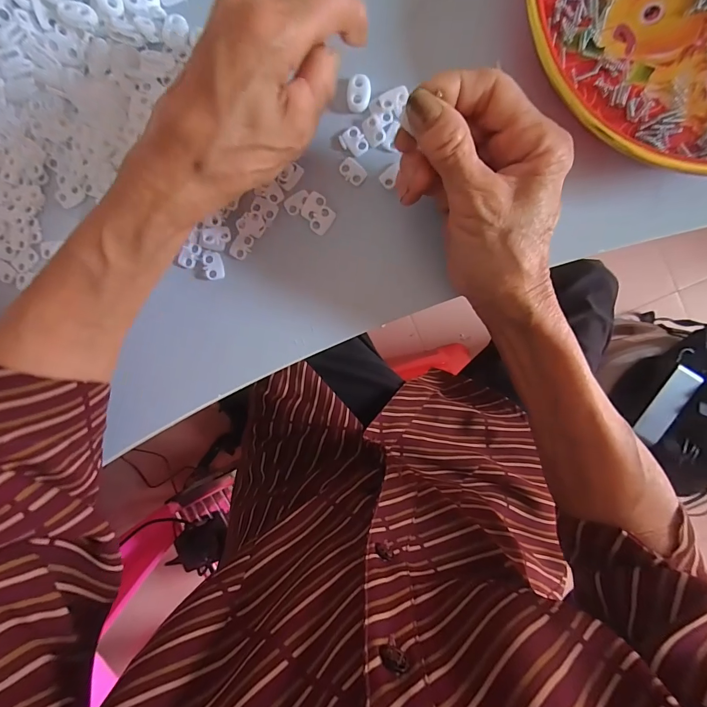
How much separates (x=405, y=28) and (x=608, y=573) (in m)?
0.375

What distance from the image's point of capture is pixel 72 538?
0.206 metres

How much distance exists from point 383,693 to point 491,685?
2.02 inches

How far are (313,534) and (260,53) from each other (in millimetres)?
289

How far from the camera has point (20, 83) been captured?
0.241 metres

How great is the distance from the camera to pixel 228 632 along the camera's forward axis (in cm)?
20.2

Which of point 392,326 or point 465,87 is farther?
point 392,326

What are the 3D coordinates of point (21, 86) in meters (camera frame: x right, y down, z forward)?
(-0.214, -0.172, 0.242)

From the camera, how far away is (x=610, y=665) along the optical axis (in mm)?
192

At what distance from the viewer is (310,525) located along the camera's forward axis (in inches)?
11.34

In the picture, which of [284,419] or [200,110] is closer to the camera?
[200,110]

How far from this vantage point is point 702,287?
140.5 cm

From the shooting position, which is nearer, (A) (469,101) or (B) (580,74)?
(A) (469,101)

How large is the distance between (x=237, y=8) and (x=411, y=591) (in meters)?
0.310

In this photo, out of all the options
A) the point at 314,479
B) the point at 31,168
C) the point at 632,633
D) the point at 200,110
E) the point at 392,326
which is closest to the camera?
the point at 200,110

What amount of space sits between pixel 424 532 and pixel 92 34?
1.338 feet

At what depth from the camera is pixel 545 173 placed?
0.180 meters

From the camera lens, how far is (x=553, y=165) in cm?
18.0

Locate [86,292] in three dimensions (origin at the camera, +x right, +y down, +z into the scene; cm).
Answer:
(-13.1, -3.0, 18.4)

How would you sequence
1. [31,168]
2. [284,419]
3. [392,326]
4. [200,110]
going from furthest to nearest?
[392,326] → [284,419] → [31,168] → [200,110]

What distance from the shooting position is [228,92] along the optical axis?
6.33 inches

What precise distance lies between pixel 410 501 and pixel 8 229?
35.1 centimetres

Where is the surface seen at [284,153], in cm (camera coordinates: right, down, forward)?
(-3.5, -10.0, 18.8)
